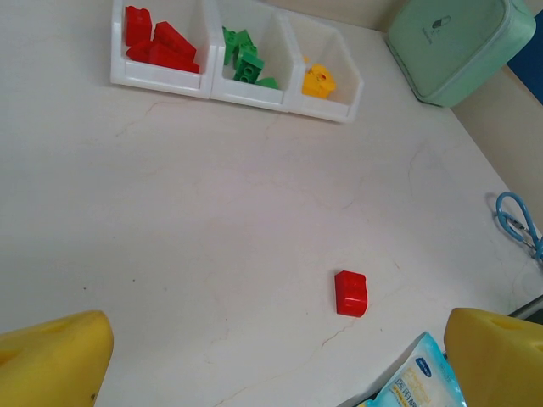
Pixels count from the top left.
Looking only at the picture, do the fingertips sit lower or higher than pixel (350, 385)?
Higher
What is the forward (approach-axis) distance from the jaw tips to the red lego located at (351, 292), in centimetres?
Roughly 23 cm
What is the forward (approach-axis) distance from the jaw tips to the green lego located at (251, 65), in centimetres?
Roughly 44 cm
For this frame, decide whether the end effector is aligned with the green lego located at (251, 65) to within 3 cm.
No
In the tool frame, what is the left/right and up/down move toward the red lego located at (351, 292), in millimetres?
Right by 88 mm, then down by 184 mm
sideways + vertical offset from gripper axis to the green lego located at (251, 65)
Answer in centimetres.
Left by 3 cm, then up by 4 cm
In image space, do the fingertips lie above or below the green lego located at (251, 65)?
Below
